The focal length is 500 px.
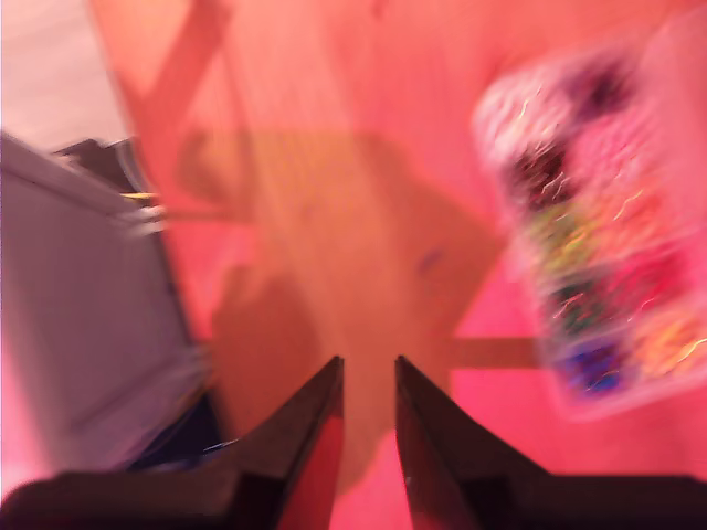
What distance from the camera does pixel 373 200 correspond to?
203mm

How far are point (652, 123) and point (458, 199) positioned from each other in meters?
0.079

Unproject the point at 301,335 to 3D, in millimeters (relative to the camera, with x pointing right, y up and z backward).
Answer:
(-24, -27, -202)

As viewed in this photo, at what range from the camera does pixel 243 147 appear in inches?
8.00

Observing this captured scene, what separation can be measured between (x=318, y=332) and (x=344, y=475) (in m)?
0.058

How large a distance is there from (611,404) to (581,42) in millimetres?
144

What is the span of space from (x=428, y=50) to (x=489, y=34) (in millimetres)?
26

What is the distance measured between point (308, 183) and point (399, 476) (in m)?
0.124

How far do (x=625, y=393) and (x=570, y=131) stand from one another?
10.3 cm

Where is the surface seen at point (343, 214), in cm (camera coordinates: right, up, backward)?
(-0.7, 2.2, -20.3)

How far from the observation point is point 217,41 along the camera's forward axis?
203mm

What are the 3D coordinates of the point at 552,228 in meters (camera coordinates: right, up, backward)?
(0.074, 0.015, -0.193)

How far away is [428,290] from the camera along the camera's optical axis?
7.99 inches

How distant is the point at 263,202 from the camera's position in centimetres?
20.3

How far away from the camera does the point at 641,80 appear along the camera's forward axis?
19.5 centimetres

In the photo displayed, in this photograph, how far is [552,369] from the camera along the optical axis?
0.202 meters

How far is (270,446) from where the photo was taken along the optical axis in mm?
86

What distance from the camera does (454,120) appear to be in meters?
0.203
